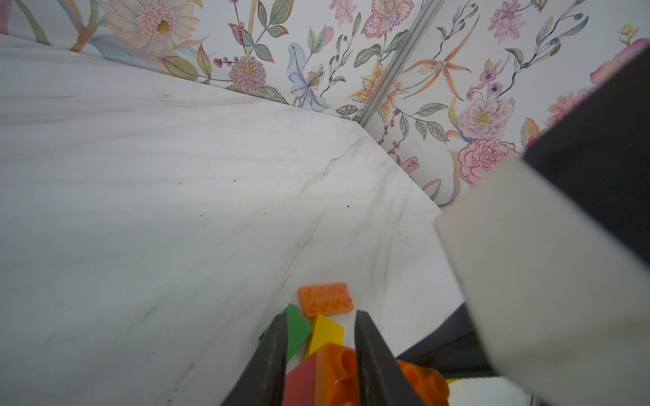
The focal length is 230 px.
[request] Guess how far the point at [187, 72] is from the lens. Use meters.
[reply] Approximately 0.484 m.
[request] Depth estimate for the point at [362, 356], please. Use meters.
[reply] It's about 0.080 m away.
[request] How far does the camera sit from the point at [296, 105]? Use meters.
[reply] Approximately 0.694 m.
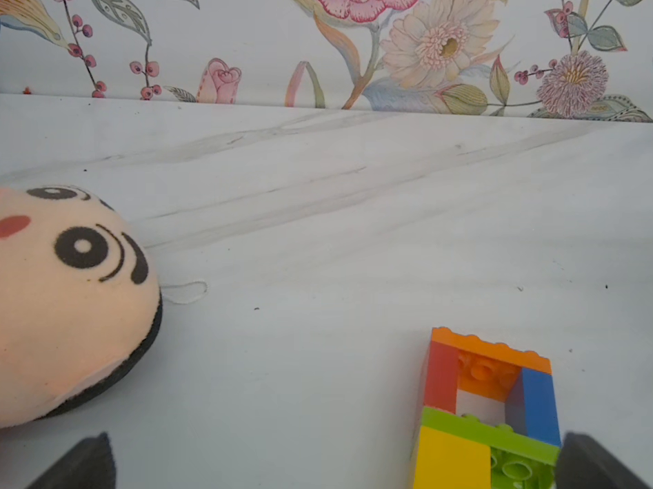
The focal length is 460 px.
[request] Guess how far the lego letter seen at [453, 478] is from the lens. Use meters.
[reply] Approximately 0.199 m.
[request] Depth estimate for the point at [98, 341], please. Use meters.
[reply] It's about 0.200 m away.
[request] How far does the camera sit from the point at [345, 158]? Use meters.
[reply] Approximately 0.454 m.
